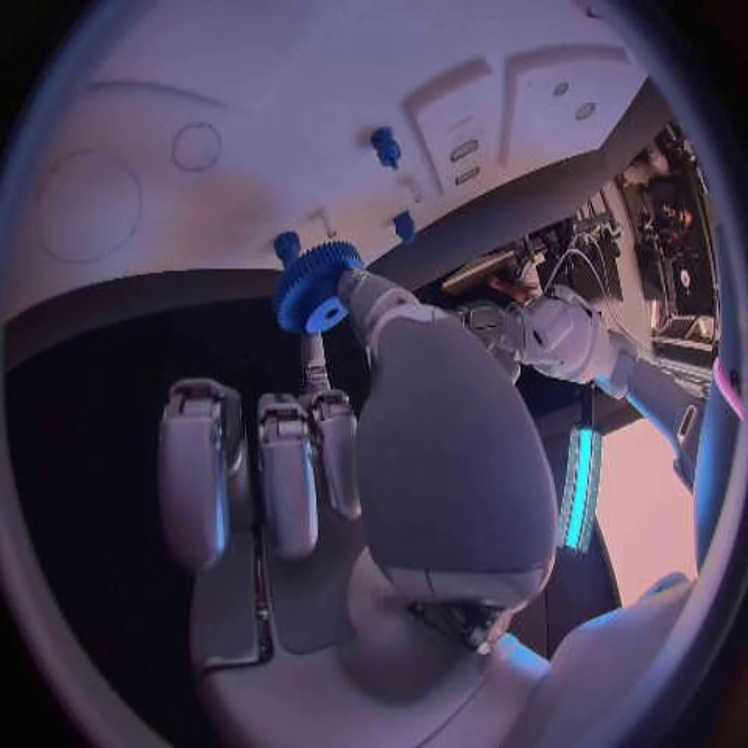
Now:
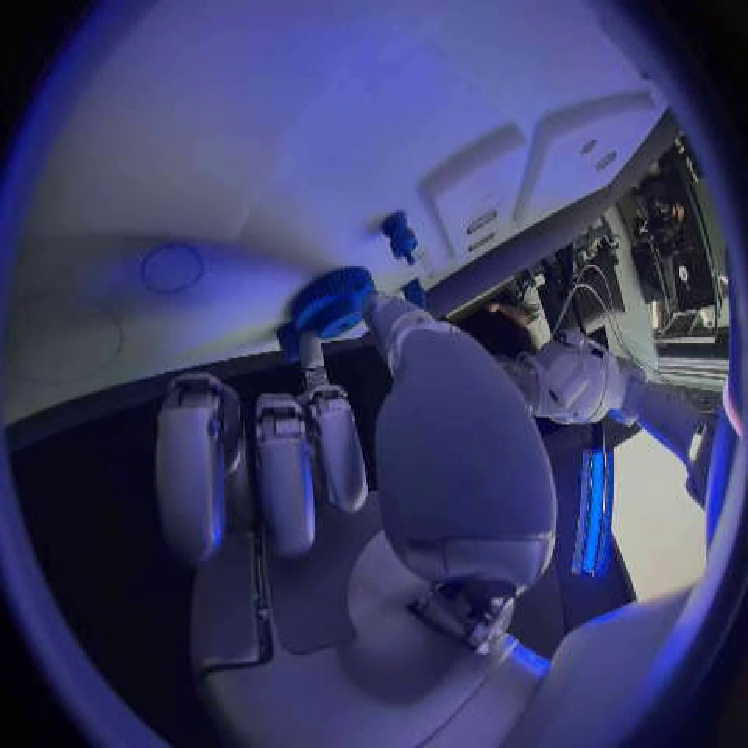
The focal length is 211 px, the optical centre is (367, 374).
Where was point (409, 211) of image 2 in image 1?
[394, 127]
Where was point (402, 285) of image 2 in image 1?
[393, 217]
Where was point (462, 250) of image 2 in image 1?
[448, 180]
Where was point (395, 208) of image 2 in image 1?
[381, 123]
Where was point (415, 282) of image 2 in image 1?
[406, 215]
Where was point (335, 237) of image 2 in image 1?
[330, 142]
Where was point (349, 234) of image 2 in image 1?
[342, 141]
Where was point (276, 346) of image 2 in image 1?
[272, 262]
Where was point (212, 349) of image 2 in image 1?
[213, 249]
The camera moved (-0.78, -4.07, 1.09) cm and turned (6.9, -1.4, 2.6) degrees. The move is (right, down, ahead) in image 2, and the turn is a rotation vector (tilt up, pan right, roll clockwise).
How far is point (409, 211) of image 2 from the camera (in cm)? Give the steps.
In image 1: (394, 127)
Lens distortion: too large to triangulate
Estimated depth ≈ 9.6 cm
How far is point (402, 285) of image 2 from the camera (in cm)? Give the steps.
In image 1: (393, 217)
Lens distortion: too large to triangulate
Estimated depth ≈ 20.1 cm
